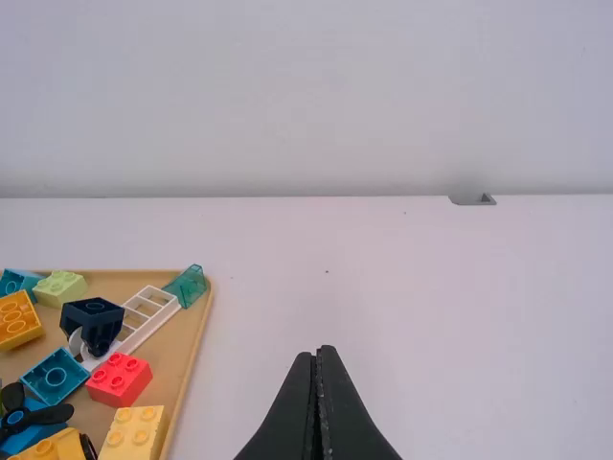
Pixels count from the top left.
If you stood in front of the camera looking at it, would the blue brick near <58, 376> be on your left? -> No.
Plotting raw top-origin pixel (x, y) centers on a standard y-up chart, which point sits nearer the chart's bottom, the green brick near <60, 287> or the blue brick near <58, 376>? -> The green brick.
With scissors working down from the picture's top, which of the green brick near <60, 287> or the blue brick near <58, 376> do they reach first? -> The green brick.
